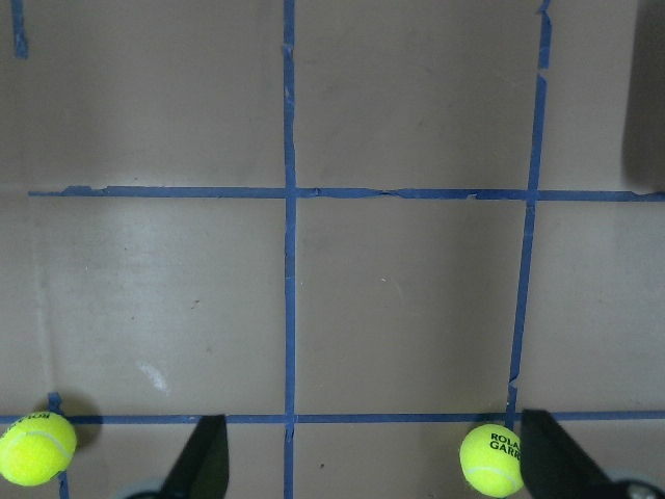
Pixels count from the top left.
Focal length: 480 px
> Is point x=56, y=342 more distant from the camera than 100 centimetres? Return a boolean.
False
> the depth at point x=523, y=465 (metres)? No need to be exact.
0.14 metres
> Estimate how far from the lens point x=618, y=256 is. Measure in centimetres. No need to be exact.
49 centimetres
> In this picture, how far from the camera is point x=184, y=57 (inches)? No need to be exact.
17 inches
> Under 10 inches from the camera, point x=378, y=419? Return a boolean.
False
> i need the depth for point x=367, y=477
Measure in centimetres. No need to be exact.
53 centimetres
